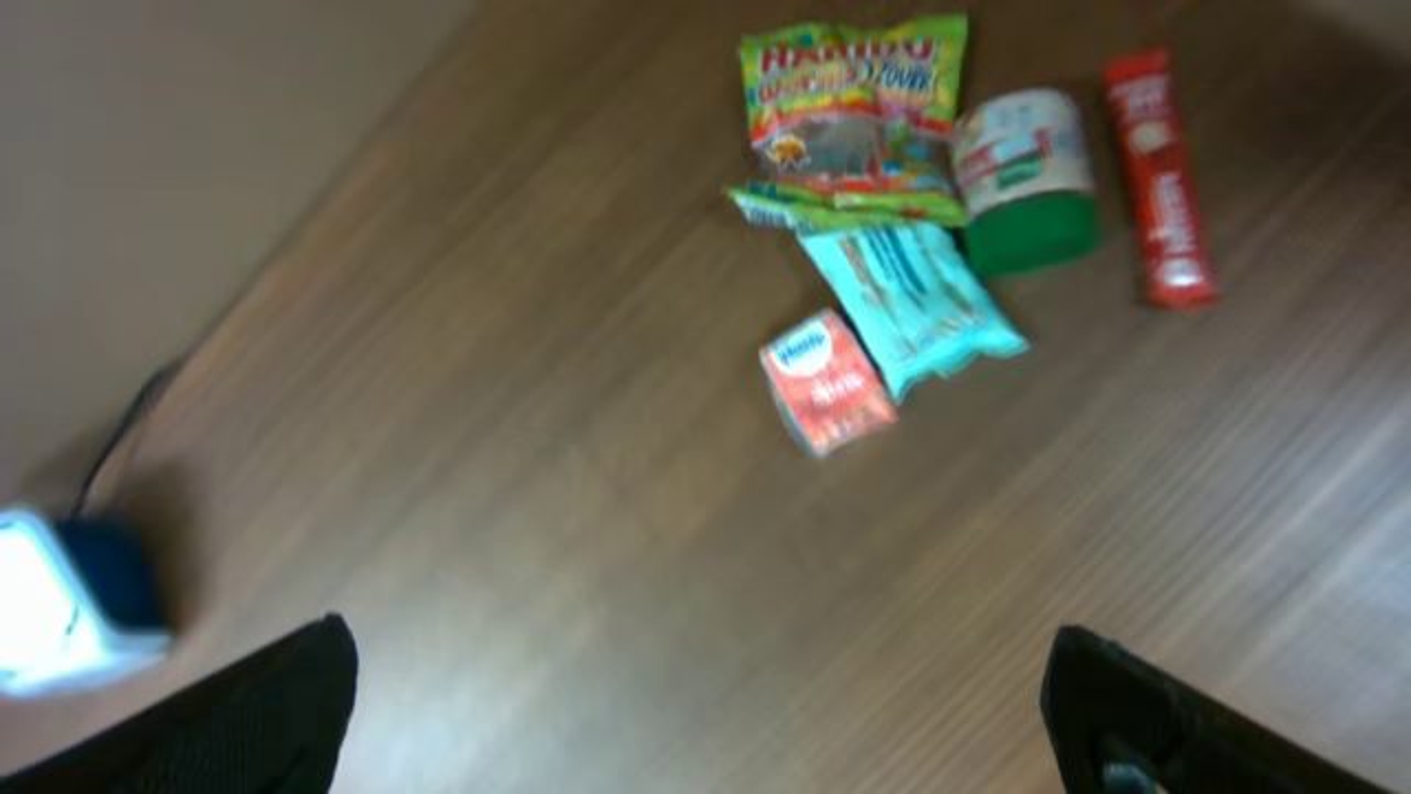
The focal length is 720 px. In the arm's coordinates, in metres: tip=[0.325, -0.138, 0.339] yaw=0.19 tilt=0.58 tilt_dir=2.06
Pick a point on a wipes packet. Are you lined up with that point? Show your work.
Wipes packet: at (922, 312)
Going straight down, the gripper lands at: (811, 522)
Error right in the picture ≈ 0.066 m
Error up in the picture ≈ 0.123 m
Picture right, in the arm's axes = (cos(yaw), sin(yaw)) = (cos(0.19), sin(0.19)) = (0.982, 0.189)
Picture up, in the arm's axes = (-sin(yaw), cos(yaw)) = (-0.189, 0.982)
Move = error right * picture right + error up * picture up = 0.066 * (0.982, 0.189) + 0.123 * (-0.189, 0.982) = (0.042, 0.133) m
Target = tip + move = (0.325, -0.138) + (0.042, 0.133) = (0.367, -0.005) m
Length of the move = sqrt(0.042^2 + 0.133^2) = 0.139 m
Lined up (within 0.02 m)? 0.139 >= 0.02, so no
